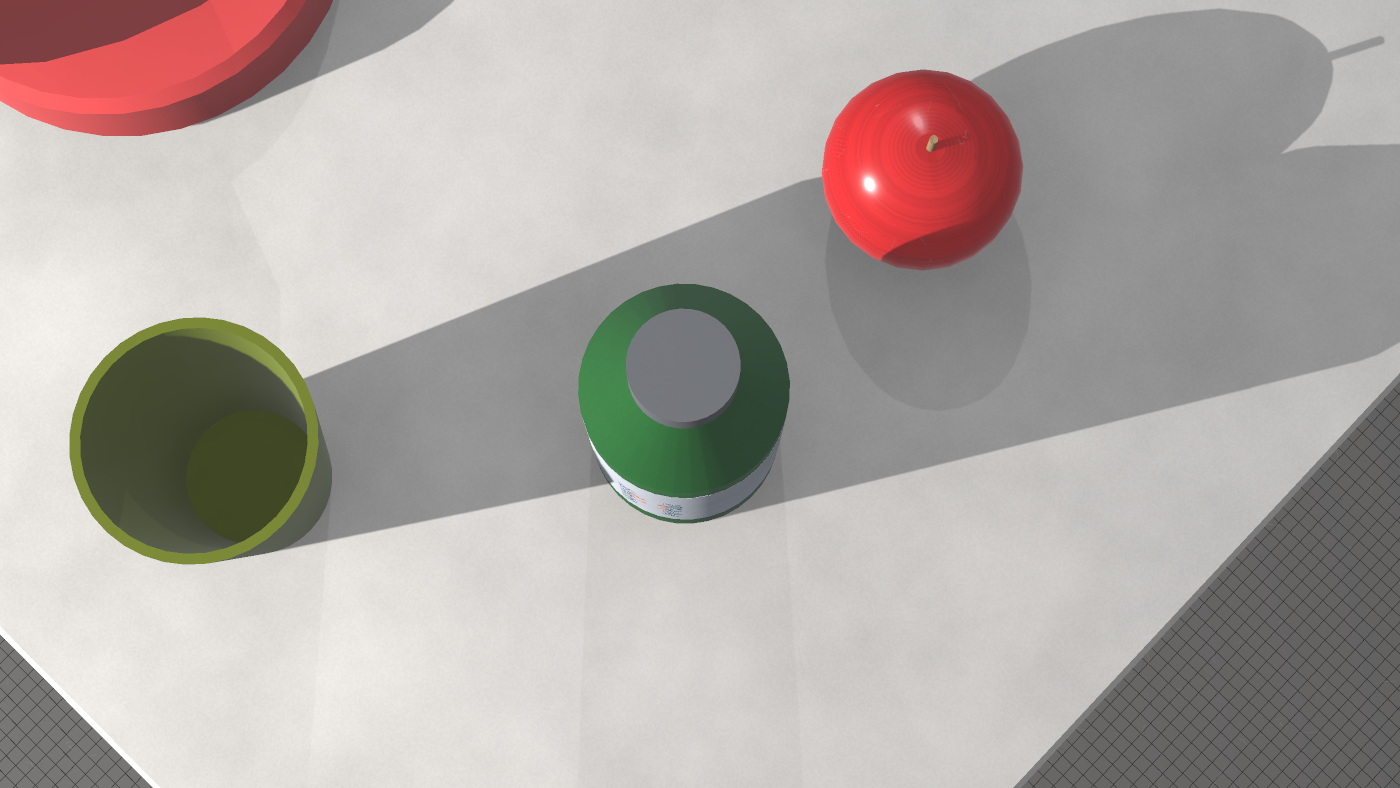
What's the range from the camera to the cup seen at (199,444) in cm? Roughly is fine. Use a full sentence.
The range from the camera to the cup seen at (199,444) is 77 cm.
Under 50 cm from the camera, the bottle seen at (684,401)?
no
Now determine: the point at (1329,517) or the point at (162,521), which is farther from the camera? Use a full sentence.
Of the point at (1329,517) and the point at (162,521), the more remote from the camera is the point at (1329,517).
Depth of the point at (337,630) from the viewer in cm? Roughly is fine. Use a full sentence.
Relative to the camera, the point at (337,630) sits at a depth of 76 cm.
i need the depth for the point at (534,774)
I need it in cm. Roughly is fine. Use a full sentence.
The range from the camera to the point at (534,774) is 75 cm.
